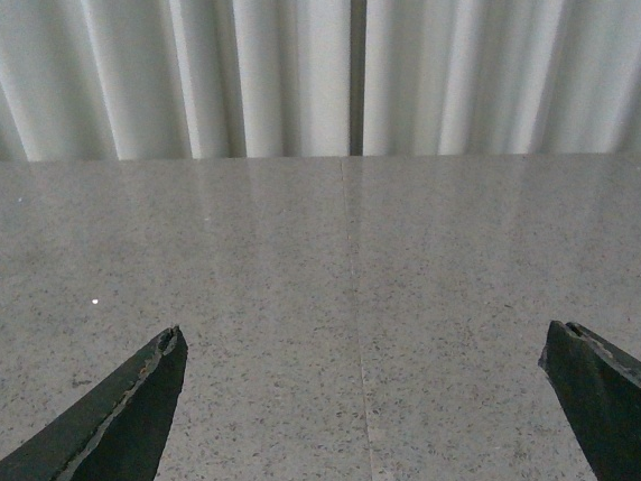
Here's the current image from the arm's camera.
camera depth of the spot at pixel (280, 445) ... 25 centimetres
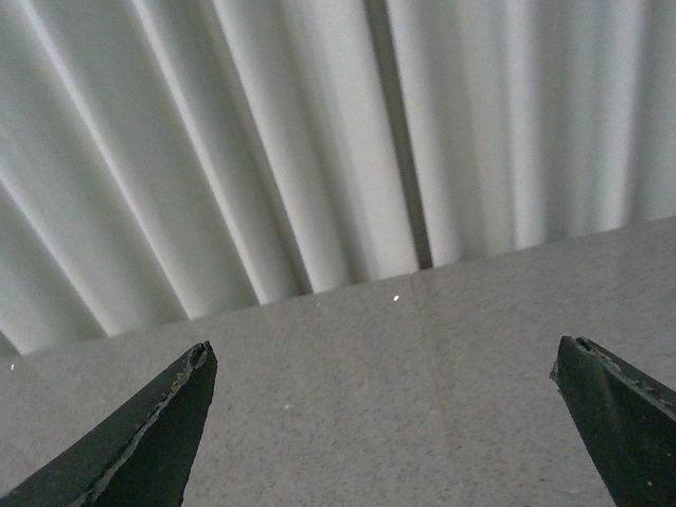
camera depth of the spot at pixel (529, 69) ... 48 centimetres
